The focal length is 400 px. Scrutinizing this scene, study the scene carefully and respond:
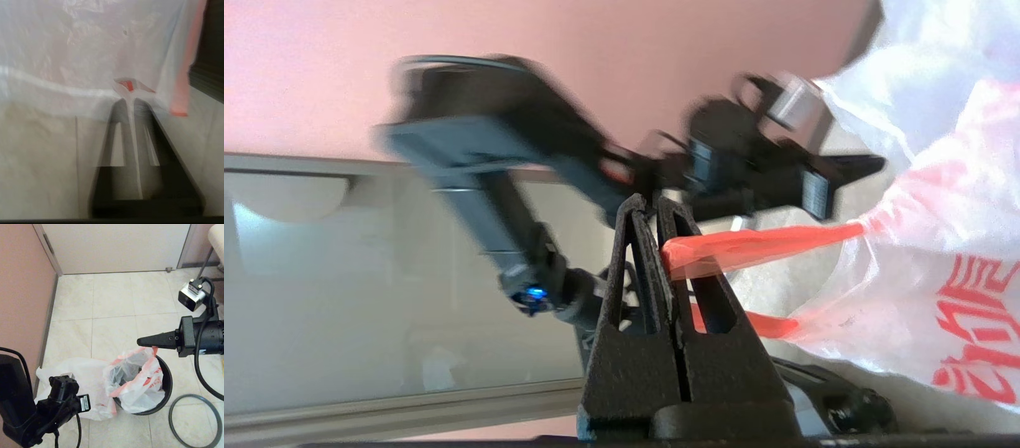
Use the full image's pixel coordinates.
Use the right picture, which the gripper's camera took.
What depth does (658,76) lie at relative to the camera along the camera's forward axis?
0.66 m

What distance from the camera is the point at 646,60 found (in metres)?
0.64

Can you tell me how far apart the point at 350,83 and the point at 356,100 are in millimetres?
24

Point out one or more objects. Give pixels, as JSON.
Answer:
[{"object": "orange-red loop handle", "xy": [759, 244]}]

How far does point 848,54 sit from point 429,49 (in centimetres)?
70.4

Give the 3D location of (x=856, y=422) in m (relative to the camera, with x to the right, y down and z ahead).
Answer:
(0.289, 0.244, 0.489)

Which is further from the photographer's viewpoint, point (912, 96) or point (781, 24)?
point (781, 24)

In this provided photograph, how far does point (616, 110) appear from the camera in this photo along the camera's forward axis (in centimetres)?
67.5

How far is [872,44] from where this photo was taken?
2.325 ft

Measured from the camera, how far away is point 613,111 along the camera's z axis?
67.6 centimetres

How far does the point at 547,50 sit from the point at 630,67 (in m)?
0.13

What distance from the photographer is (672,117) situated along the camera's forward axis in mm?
705

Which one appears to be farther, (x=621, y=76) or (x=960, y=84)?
(x=621, y=76)

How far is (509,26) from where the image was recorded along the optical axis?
0.58 meters

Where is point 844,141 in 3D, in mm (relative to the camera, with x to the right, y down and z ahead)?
(419, -158, 754)

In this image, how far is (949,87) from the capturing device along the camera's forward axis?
493 millimetres

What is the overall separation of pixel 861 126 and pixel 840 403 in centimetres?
39.7

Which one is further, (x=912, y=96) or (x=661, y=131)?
(x=661, y=131)
